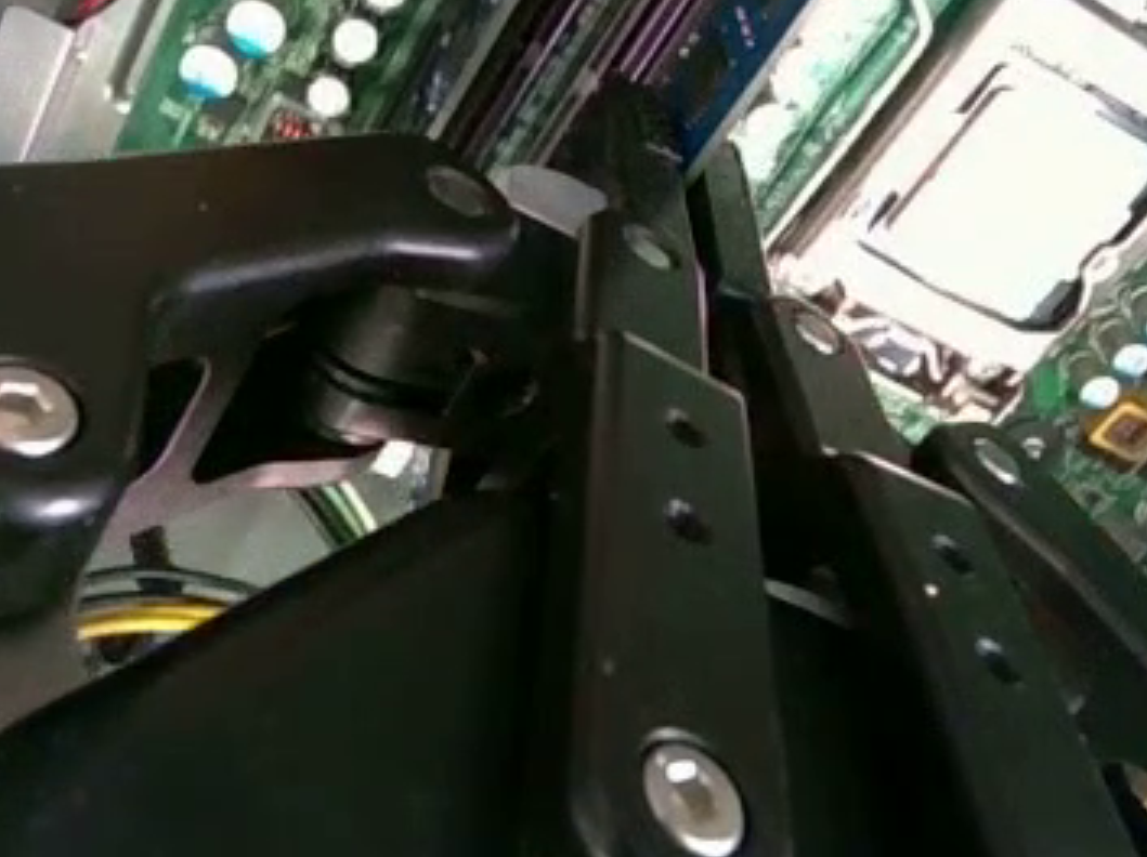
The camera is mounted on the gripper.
Can you estimate how wide the processor socket seen at (1054, 134) actually is? Round it. Answer: Best guess: 2 inches.
Tell me the distance from the camera to the processor socket seen at (1054, 134). Round it. Answer: Estimated at 7 inches.
